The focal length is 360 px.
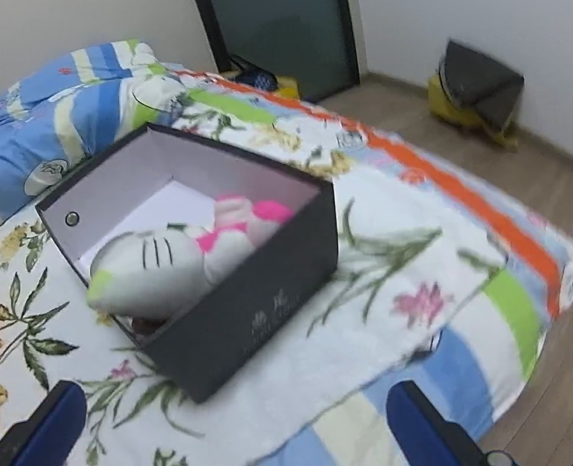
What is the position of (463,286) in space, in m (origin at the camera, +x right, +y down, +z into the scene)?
(0.176, 0.046, 0.320)

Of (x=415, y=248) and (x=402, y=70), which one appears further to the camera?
(x=402, y=70)

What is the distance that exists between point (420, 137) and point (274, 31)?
833 mm

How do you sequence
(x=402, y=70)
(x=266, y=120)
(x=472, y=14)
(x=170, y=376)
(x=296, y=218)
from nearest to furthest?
1. (x=170, y=376)
2. (x=296, y=218)
3. (x=266, y=120)
4. (x=472, y=14)
5. (x=402, y=70)

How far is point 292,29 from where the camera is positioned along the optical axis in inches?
62.61

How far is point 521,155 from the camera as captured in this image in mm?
1311

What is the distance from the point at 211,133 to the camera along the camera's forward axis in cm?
64.7

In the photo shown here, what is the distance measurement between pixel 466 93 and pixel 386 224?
121.7cm

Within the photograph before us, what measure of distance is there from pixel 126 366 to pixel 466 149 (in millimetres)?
1504

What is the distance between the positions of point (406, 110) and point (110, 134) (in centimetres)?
147.6

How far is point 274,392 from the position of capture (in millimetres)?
285

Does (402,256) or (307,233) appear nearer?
(307,233)

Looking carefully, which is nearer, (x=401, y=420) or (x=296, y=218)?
(x=401, y=420)

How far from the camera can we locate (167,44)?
127.3cm

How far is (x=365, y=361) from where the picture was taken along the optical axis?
29.2 cm

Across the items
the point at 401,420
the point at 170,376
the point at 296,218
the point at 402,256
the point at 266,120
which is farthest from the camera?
the point at 266,120

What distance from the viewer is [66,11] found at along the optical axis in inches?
37.13

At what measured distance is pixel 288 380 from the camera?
0.957 ft

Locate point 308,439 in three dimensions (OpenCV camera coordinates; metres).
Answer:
(0.021, 0.161, 0.250)

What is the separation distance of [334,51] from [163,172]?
1.639 metres

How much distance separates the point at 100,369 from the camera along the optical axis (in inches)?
12.77

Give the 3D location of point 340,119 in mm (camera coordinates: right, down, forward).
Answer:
(105, -214, 650)

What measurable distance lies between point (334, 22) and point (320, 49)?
0.192 m
